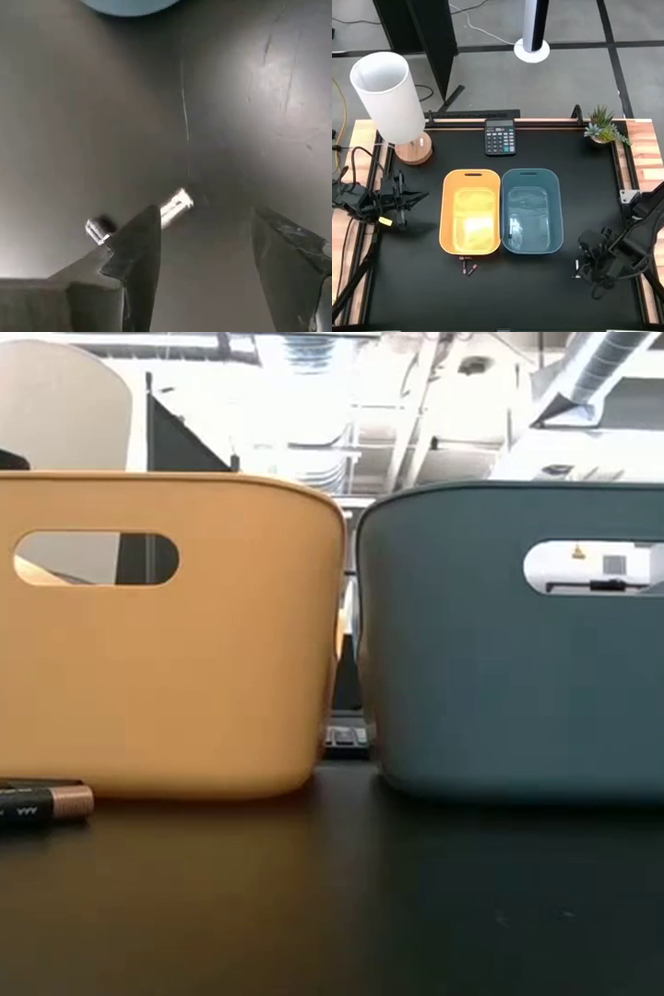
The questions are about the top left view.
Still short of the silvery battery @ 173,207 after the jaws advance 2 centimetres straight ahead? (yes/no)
Yes
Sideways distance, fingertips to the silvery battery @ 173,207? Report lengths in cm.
Measured left/right from the fingertips, the silvery battery @ 173,207 sits 1.1 centimetres to the left.
